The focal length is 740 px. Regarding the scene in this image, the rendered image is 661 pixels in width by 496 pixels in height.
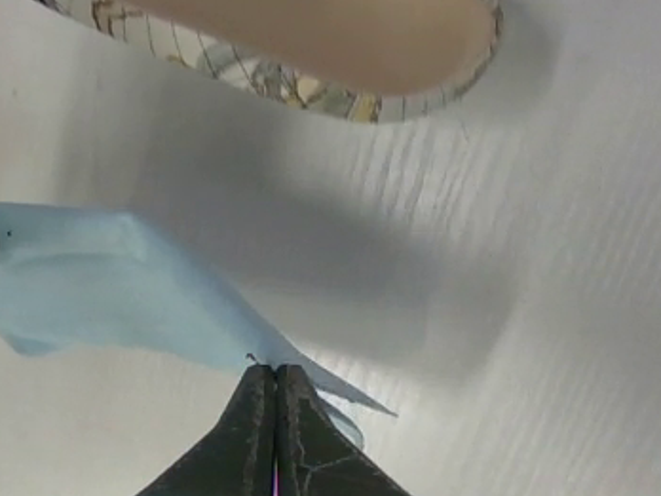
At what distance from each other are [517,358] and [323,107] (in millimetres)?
92

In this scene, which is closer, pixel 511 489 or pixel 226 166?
pixel 511 489

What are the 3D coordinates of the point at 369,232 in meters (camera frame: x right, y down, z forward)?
(0.012, -0.004, 0.227)

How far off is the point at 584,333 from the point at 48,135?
0.660 ft

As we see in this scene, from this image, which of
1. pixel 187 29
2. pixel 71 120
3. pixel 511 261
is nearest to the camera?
pixel 187 29

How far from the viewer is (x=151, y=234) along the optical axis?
0.187 m

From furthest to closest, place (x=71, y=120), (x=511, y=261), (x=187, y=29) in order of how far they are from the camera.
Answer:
(x=71, y=120) > (x=511, y=261) > (x=187, y=29)

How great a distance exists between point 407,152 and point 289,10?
5.3cm

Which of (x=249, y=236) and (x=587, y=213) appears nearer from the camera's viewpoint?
(x=587, y=213)

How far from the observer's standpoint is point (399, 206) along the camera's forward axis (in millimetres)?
222

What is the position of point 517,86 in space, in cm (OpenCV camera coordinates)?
(5.0, -4.3, 20.5)

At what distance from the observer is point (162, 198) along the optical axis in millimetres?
258

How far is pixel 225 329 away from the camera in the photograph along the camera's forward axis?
0.173 m

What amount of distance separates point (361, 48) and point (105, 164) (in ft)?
0.405

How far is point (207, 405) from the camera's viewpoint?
0.259m

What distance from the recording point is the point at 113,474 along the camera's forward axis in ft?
0.925

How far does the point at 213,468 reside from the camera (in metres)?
0.089

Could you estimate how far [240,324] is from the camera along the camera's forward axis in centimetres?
16.8

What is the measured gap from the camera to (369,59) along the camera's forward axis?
0.179m

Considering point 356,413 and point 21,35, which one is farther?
point 21,35

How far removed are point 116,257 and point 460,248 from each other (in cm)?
9.6

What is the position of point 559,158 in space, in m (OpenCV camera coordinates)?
(0.061, -0.023, 0.203)

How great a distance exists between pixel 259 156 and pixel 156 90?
0.046 metres
